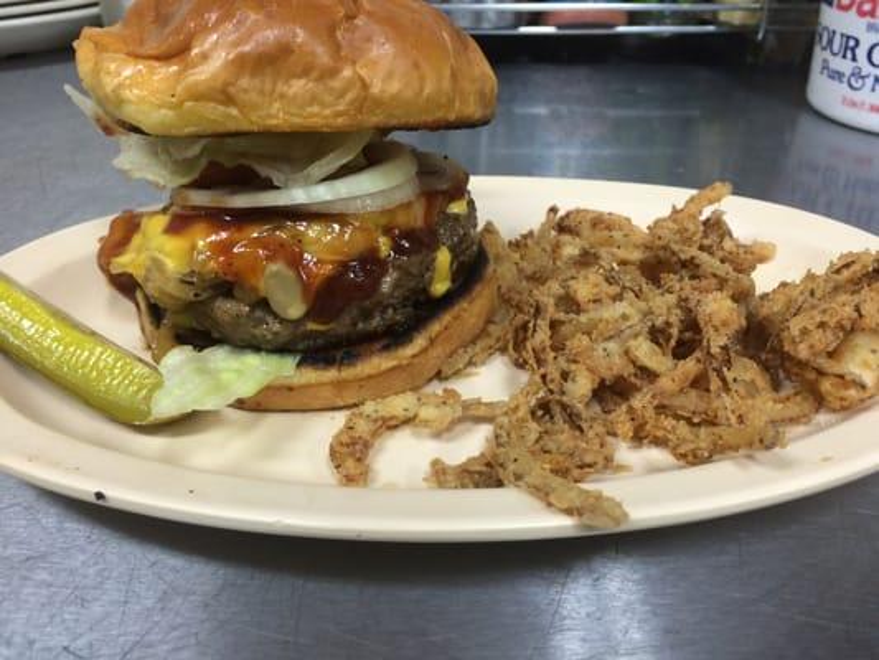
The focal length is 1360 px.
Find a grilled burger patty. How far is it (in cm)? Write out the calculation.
Position in the image: (353, 314)
Edges: (188, 337), (475, 254)
Apparent span = √((475 - 188)² + (337 - 254)²) = 299 px
Real span ≈ 8.8 cm
Distance = focal length · real span / apparent span = 1360 · 8.8 / 299 = 40.0 cm
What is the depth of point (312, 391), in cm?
39.9
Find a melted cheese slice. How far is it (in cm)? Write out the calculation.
Position in the image: (264, 245)
Edges: (109, 264), (465, 212)
Apparent span = √((465 - 109)² + (264 - 212)²) = 360 px
Real span ≈ 10.2 cm
Distance = focal length · real span / apparent span = 1360 · 10.2 / 360 = 38.5 cm
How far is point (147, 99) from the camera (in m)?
0.37
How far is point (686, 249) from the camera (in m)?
0.43
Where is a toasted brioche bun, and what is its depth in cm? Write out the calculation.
Position in the image: (376, 357)
Edges: (238, 403), (488, 317)
Apparent span = √((488 - 238)² + (403 - 317)²) = 264 px
Real span ≈ 7.9 cm
Distance = focal length · real span / apparent span = 1360 · 7.9 / 264 = 40.7 cm
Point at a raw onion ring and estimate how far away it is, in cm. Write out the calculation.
Position in the image: (333, 188)
Edges: (175, 202), (416, 165)
Apparent span = √((416 - 175)² + (202 - 165)²) = 244 px
Real span ≈ 7.0 cm
Distance = focal length · real span / apparent span = 1360 · 7.0 / 244 = 39.0 cm
